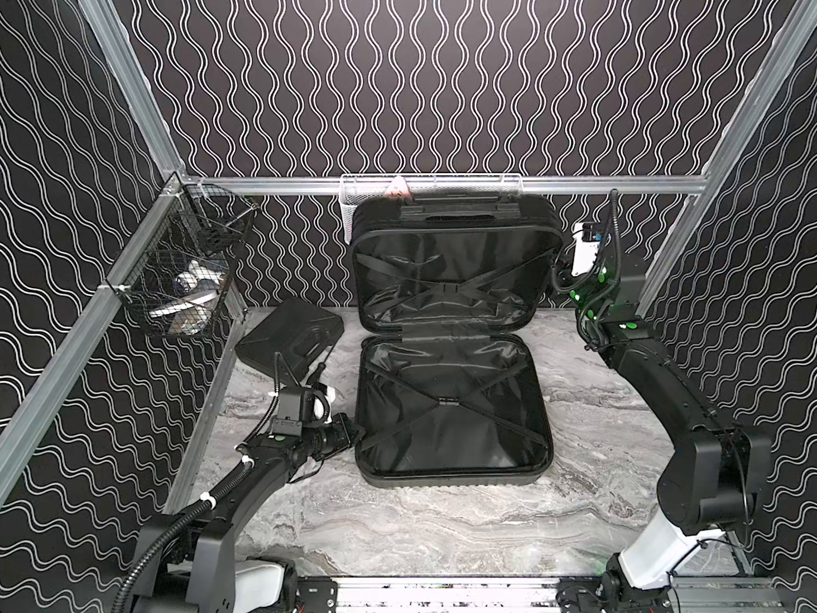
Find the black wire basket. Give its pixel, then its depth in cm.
(175, 278), 85.4 cm
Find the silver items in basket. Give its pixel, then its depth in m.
(189, 313), 0.841 m
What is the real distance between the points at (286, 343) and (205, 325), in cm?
27.2
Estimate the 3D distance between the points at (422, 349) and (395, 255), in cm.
25.2
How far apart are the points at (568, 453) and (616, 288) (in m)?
0.452
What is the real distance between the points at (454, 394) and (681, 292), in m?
0.921
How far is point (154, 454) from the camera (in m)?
0.872
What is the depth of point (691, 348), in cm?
101.8
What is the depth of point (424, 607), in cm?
76.3
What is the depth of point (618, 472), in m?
0.918
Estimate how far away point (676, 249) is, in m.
1.069
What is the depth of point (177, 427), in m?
0.960
